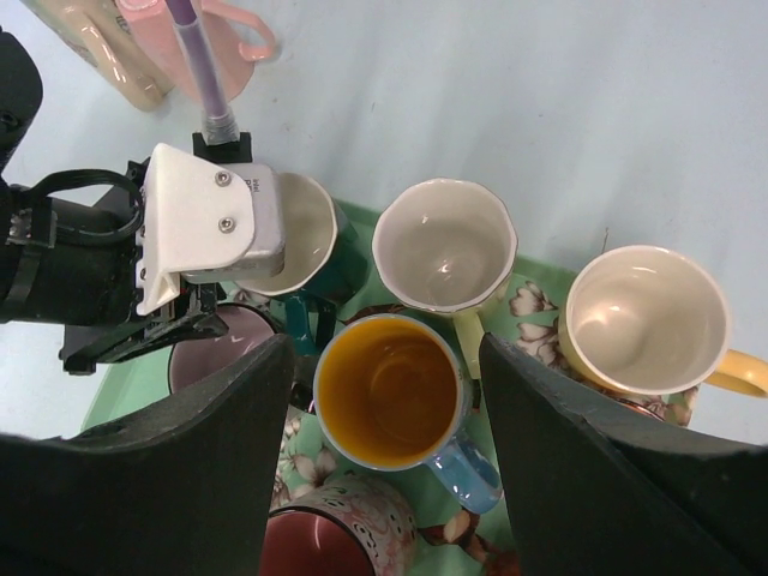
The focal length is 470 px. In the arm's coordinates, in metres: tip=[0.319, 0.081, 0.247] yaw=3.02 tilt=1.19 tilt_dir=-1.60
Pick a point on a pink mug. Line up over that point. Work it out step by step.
Pink mug: at (148, 17)
Spot straight below the gripper: (456, 393)
Error right in the image ≈ -0.226 m
Error up in the image ≈ 0.301 m
Image right, in the arm's axes = (cos(yaw), sin(yaw)) = (cos(3.02), sin(3.02)) = (-0.993, 0.121)
Image up, in the arm's axes = (-sin(yaw), cos(yaw)) = (-0.121, -0.993)
Move = error right · image right + error up · image up = -0.226 · (-0.993, 0.121) + 0.301 · (-0.121, -0.993) = (0.188, -0.326) m
New position = tip + move = (0.319, 0.081) + (0.188, -0.326) = (0.507, -0.245) m
Length of the move = √(0.188² + (-0.326)²) = 0.376 m
Lined up already (within 0.02 m)? 0.376 ≥ 0.02, so no
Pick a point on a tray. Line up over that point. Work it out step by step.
Tray: at (460, 543)
Spot straight below the gripper: (456, 393)
Error right in the image ≈ -0.003 m
Error up in the image ≈ -0.106 m
Image right, in the arm's axes = (cos(yaw), sin(yaw)) = (cos(3.02), sin(3.02)) = (-0.993, 0.121)
Image up, in the arm's axes = (-sin(yaw), cos(yaw)) = (-0.121, -0.993)
Move = error right · image right + error up · image up = -0.003 · (-0.993, 0.121) + (-0.106) · (-0.121, -0.993) = (0.016, 0.105) m
New position = tip + move = (0.319, 0.081) + (0.016, 0.105) = (0.335, 0.186) m
Length of the move = √(0.016² + 0.105²) = 0.106 m
Lined up already (within 0.02 m)? 0.106 ≥ 0.02, so no
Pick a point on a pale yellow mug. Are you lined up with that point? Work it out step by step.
Pale yellow mug: at (646, 318)
Spot straight below the gripper: (456, 393)
Error right in the image ≈ 0.136 m
Error up in the image ≈ 0.046 m
Image right, in the arm's axes = (cos(yaw), sin(yaw)) = (cos(3.02), sin(3.02)) = (-0.993, 0.121)
Image up, in the arm's axes = (-sin(yaw), cos(yaw)) = (-0.121, -0.993)
Move = error right · image right + error up · image up = 0.136 · (-0.993, 0.121) + 0.046 · (-0.121, -0.993) = (-0.141, -0.029) m
New position = tip + move = (0.319, 0.081) + (-0.141, -0.029) = (0.178, 0.052) m
Length of the move = √((-0.141)² + (-0.029)²) = 0.144 m
Lined up (within 0.02 m)? 0.144 ≥ 0.02, so no
